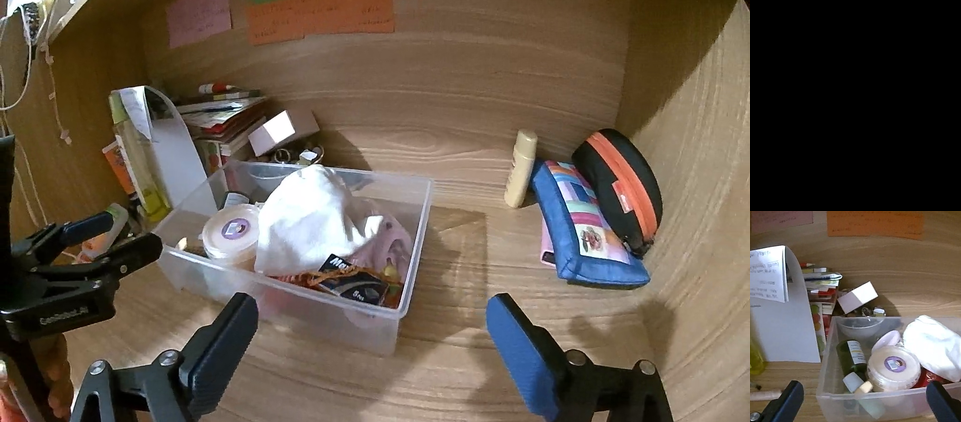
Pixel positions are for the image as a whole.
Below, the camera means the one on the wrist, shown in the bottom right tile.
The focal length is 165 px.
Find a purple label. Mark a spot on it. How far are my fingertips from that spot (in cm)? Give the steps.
Where the fingertips would meet: at (865, 381), depth ~ 13.1 cm
Purple label: at (893, 369), depth ~ 19.7 cm
Ahead = object depth - fingertip depth = 19.7 - 13.1 = 6.6 cm
Right of the fingertips ~ 3.4 cm
Down from the fingertips ~ 0.3 cm
Straight-line distance = sqrt(ahead**2 + right**2 + down**2) = sqrt(6.6**2 + 3.4**2 + 0.3**2) = 7.4 cm
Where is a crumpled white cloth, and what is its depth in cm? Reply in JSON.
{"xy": [939, 346], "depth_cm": 19.0}
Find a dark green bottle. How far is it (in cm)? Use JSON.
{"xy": [852, 358], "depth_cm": 24.1}
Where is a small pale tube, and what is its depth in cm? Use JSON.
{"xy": [764, 395], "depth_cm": 21.6}
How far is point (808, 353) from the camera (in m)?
0.287
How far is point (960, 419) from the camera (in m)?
0.065
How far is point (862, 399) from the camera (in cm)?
15.7
